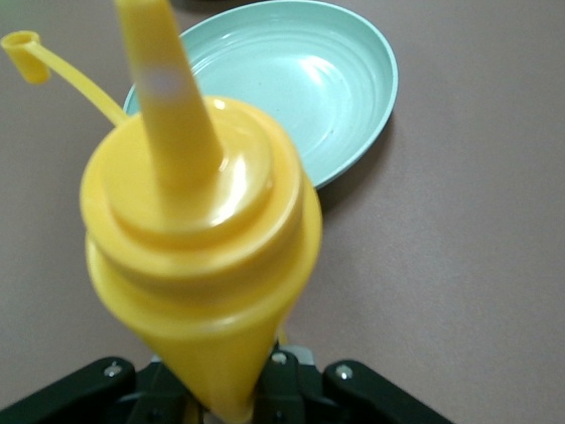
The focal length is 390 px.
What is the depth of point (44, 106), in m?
0.363
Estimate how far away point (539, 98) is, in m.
0.249
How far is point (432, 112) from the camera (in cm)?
26.1
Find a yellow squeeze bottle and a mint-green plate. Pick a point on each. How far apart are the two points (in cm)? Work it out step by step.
Yellow squeeze bottle: pixel (201, 217), depth ≈ 6.1 cm
Mint-green plate: pixel (309, 61), depth ≈ 30.4 cm
Difference across the image ≈ 11.2 cm
Depth difference = 30.4 - 6.1 = 24.3 cm
Distance = √(difference across the image² + depth difference²) = √(11.2² + 24.3²) = 26.8 cm
